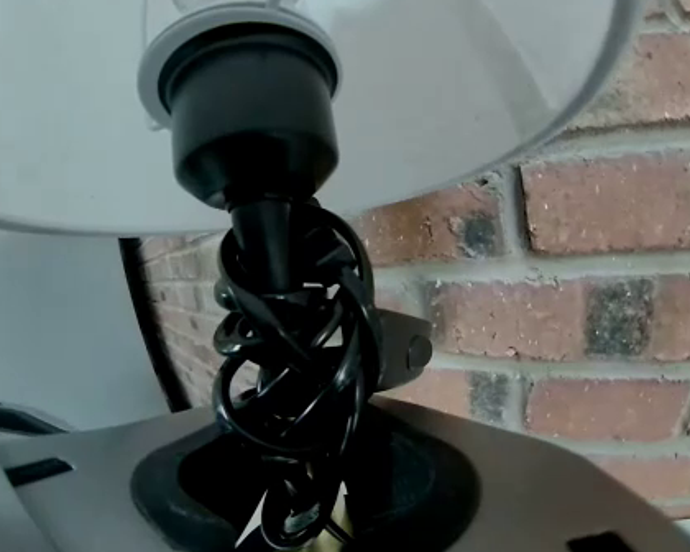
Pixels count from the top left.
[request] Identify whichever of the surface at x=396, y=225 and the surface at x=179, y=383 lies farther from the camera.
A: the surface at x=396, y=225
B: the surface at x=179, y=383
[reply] B
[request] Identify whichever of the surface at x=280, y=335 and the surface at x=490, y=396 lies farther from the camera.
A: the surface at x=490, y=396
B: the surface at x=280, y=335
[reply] A
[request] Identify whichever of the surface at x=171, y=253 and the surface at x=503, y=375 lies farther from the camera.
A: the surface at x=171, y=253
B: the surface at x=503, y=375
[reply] A
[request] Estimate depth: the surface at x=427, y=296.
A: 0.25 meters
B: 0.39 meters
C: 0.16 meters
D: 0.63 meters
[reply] C
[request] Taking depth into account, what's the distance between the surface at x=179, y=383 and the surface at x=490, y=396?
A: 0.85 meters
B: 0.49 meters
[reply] A
